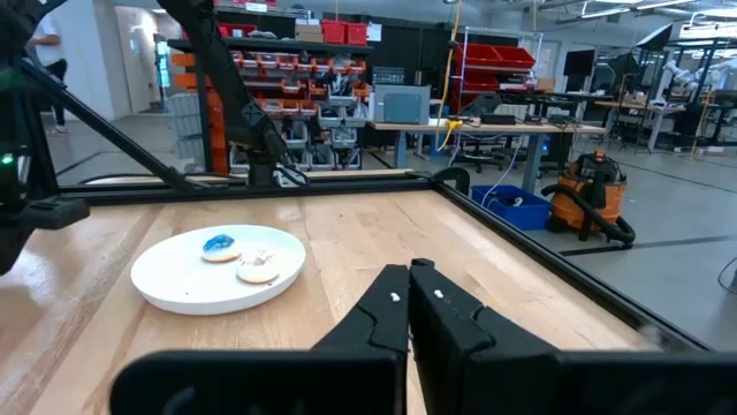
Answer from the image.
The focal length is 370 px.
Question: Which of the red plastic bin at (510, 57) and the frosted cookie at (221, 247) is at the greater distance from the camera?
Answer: The red plastic bin.

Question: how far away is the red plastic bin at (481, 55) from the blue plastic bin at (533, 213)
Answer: About 152.6 centimeters.

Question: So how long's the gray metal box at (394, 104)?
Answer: About 34.5 centimeters.

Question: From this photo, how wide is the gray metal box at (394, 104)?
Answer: About 22.3 centimeters.

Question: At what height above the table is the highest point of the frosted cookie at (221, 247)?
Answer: About 2.6 centimeters.

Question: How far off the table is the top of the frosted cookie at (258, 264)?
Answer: About 2.4 centimeters.

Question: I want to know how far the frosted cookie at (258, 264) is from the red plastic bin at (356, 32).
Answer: About 229.5 centimeters.

